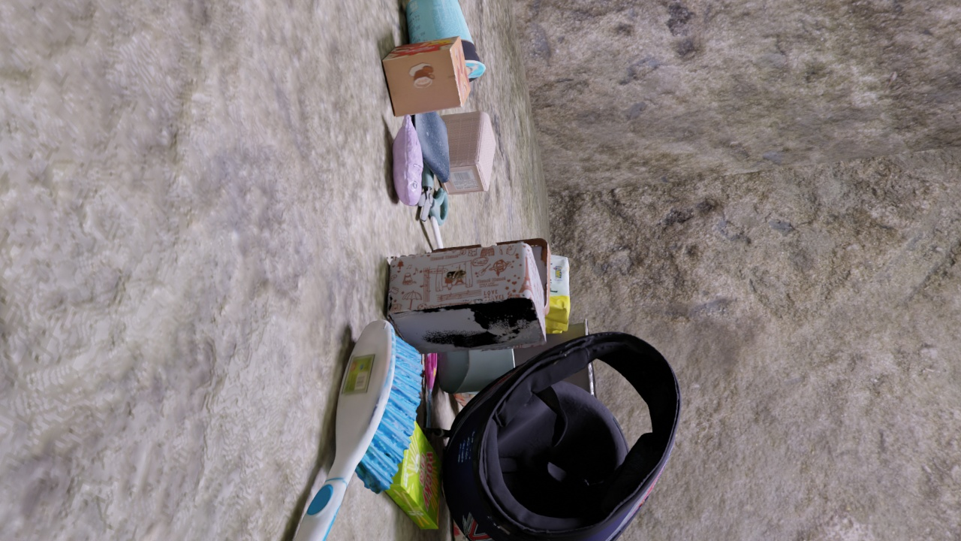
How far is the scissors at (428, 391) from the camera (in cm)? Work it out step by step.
Opposite edges: (429, 353), (429, 431)
Physical span across the view ≈ 10.5 cm
Span in the image = 431 - 353 = 78 px
Focal length ≈ 690 px
Distance from the camera = focal length · physical span / span in the image = 690 · 10.5 / 78 = 92.9 cm
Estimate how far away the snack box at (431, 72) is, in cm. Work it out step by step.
Opposite edges: (386, 84), (468, 70)
Physical span across the view ≈ 11.2 cm
Span in the image = √((468 - 386)² + (84 - 70)²) = 83 px
Distance from the camera = focal length · physical span / span in the image = 690 · 11.2 / 83 = 93.1 cm
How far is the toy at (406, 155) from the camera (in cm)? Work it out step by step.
Opposite edges: (408, 115), (408, 205)
Physical span across the view ≈ 11.6 cm
Span in the image = 205 - 115 = 90 px
Distance from the camera = focal length · physical span / span in the image = 690 · 11.6 / 90 = 88.9 cm
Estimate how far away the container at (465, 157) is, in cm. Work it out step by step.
Opposite edges: (467, 112), (470, 192)
Physical span across the view ≈ 13.5 cm
Span in the image = √((470 - 467)² + (192 - 112)²) = 80 px
Distance from the camera = focal length · physical span / span in the image = 690 · 13.5 / 80 = 116.4 cm
